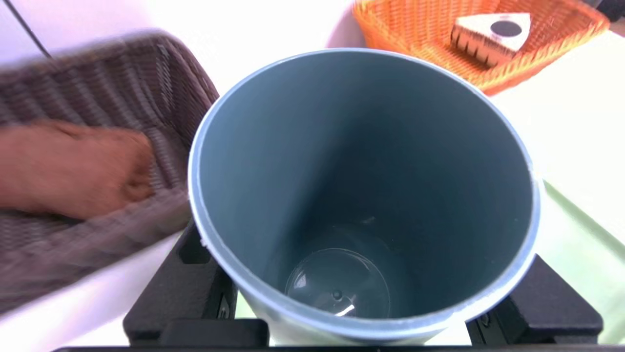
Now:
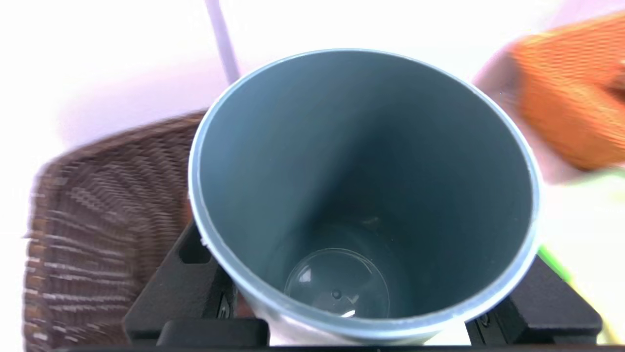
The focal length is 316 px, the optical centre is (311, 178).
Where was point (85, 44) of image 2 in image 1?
out of view
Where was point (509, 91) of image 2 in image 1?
hidden
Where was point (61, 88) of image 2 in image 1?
out of view
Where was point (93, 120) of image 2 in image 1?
out of view
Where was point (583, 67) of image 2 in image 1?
[422, 31]
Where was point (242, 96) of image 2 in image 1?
moved
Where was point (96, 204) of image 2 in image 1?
out of view
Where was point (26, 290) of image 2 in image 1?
out of view
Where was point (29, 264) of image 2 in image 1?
out of view
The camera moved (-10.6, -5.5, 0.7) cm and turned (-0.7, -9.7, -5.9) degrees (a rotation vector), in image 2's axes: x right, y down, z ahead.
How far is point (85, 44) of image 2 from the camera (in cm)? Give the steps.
In image 1: out of view, so can't triangulate
Depth ≈ 22.3 cm
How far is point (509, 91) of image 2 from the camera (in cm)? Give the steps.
In image 1: hidden, so can't triangulate
Depth ≈ 45.4 cm
